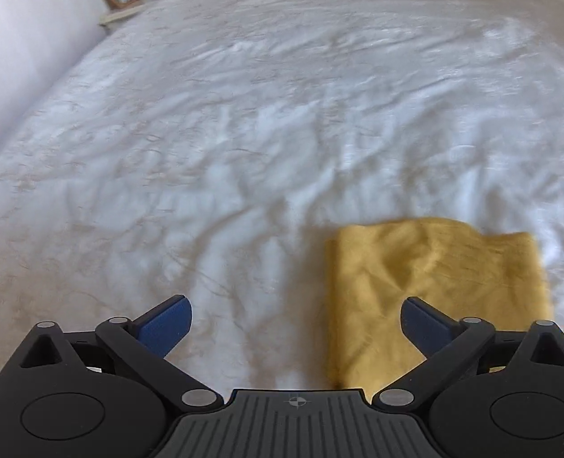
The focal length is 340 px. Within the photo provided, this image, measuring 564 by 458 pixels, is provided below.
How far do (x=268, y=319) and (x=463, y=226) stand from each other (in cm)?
21.9

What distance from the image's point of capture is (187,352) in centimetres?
28.9

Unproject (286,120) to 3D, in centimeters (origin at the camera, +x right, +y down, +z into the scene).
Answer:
(0.5, -15.3, 45.6)

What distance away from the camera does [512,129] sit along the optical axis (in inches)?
15.13

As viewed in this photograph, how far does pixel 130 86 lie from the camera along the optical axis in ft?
2.045

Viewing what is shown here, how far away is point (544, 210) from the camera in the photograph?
308 mm

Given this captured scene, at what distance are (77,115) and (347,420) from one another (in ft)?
2.445

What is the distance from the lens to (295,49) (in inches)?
22.88

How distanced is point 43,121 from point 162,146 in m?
0.373

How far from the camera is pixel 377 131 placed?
0.419 meters

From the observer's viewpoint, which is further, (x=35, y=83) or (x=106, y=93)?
(x=35, y=83)

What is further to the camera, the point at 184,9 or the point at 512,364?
the point at 184,9

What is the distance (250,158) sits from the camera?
42.6cm

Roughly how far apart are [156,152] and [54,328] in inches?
16.52

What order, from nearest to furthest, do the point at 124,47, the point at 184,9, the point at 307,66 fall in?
the point at 307,66, the point at 124,47, the point at 184,9

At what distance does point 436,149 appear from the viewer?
1.260 ft

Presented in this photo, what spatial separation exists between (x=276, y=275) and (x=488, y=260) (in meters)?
0.207

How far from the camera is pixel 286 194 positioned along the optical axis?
0.383 m

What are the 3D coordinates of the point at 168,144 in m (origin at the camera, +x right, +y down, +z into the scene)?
(-0.169, -0.125, 0.466)

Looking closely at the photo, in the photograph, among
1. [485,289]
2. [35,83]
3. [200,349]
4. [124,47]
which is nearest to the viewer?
[485,289]

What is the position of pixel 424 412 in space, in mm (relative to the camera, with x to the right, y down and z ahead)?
(29, 39, 58)

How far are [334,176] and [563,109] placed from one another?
1.440 feet

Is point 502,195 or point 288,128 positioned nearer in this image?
point 502,195
